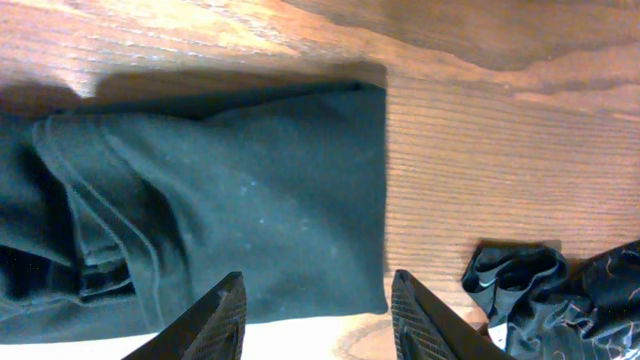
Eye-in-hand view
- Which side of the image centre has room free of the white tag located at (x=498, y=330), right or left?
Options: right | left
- left
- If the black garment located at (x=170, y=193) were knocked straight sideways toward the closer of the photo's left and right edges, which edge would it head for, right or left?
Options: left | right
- left
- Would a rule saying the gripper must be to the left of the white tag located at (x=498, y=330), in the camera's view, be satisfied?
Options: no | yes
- yes
